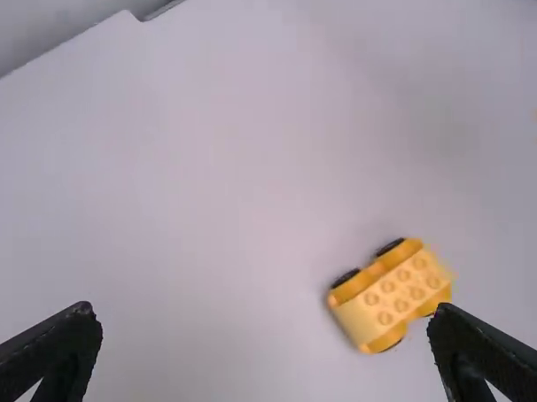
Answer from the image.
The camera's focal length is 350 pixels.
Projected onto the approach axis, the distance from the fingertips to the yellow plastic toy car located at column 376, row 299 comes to 12 centimetres.
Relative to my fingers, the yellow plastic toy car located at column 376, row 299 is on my right.
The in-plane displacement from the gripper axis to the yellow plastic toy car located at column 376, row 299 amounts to 8 centimetres to the right and 11 centimetres down.
